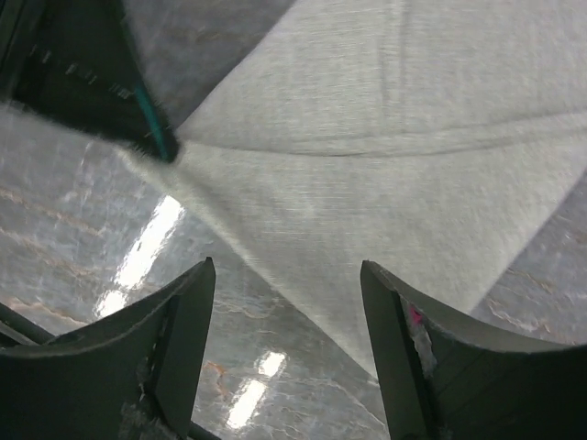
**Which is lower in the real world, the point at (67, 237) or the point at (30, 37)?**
the point at (67, 237)

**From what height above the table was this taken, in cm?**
24.3 centimetres

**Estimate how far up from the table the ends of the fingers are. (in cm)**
9.4 centimetres

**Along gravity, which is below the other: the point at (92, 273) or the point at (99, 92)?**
the point at (92, 273)

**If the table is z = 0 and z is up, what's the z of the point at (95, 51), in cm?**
8.8 centimetres

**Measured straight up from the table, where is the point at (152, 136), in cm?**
5.8 centimetres

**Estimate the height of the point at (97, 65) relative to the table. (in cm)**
8.6 centimetres

